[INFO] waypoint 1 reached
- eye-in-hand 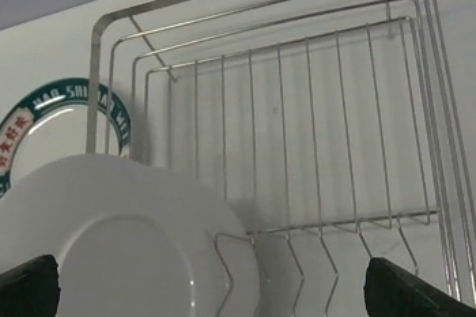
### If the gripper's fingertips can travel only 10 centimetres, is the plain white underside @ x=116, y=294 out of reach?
Yep.

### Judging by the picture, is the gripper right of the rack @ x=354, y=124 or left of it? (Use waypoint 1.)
Left.

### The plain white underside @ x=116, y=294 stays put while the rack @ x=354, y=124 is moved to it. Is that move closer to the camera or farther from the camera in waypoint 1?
Closer.

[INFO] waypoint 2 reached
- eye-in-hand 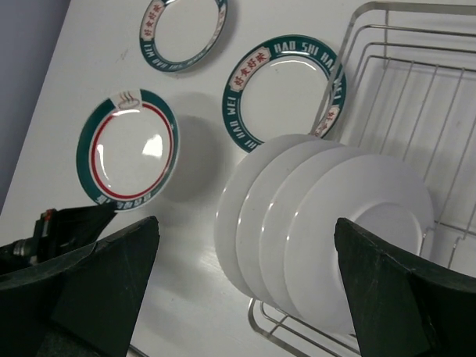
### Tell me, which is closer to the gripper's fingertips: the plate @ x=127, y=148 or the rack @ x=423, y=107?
The rack.

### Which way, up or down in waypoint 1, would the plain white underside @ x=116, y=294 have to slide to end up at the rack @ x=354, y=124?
Up.

